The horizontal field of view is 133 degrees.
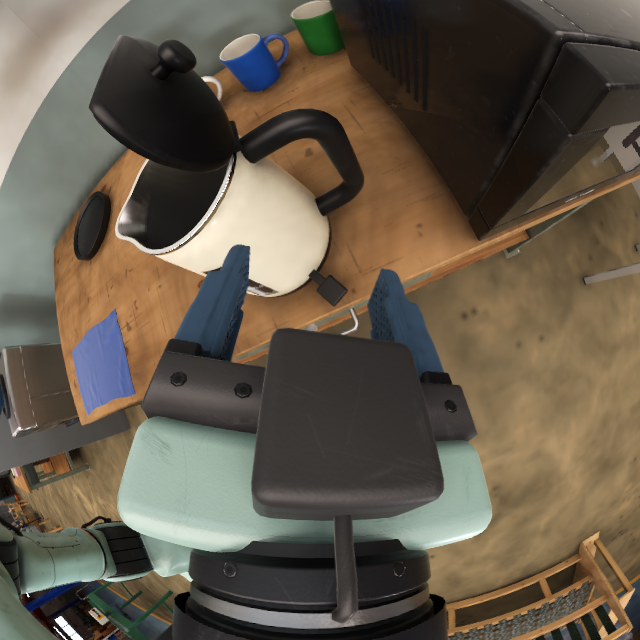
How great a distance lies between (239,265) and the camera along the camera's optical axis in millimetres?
126

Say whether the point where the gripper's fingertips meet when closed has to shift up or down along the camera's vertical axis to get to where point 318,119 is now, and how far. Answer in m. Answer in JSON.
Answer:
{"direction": "up", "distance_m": 0.114}

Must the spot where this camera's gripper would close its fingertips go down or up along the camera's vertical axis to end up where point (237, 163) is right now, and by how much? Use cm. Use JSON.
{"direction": "up", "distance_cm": 8.3}

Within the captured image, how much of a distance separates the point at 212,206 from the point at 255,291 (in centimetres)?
15.2

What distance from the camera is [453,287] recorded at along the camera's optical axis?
1.039m

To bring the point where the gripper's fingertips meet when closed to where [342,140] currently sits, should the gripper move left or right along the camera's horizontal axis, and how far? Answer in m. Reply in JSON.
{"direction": "right", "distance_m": 0.021}

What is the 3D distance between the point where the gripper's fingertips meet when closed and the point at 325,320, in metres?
0.340

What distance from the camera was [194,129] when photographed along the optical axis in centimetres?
10.6

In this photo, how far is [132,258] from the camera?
1.494 ft

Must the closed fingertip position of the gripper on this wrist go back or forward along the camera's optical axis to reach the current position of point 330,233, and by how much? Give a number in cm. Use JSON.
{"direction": "forward", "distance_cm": 17.5}

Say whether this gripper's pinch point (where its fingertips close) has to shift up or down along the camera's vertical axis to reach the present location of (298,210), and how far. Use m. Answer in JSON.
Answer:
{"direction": "up", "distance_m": 0.079}

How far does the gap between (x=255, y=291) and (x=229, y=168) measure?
164mm

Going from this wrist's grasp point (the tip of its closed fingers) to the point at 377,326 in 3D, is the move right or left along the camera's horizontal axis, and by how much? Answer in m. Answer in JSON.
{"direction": "right", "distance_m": 0.035}

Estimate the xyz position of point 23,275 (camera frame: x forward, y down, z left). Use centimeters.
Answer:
(61.3, -17.2, 114.5)

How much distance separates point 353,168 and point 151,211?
0.652 ft

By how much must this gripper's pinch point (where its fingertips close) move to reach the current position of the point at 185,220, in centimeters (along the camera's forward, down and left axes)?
(12.1, -8.9, 15.0)

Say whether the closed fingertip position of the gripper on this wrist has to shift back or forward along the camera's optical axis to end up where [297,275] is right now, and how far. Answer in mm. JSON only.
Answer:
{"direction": "forward", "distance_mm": 150}

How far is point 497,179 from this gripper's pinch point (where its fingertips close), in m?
0.171

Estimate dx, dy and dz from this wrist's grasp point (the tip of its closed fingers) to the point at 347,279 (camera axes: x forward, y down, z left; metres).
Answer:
(0.179, -0.025, -0.038)

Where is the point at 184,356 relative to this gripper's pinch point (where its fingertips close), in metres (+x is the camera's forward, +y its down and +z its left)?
(-0.086, 0.035, 0.034)
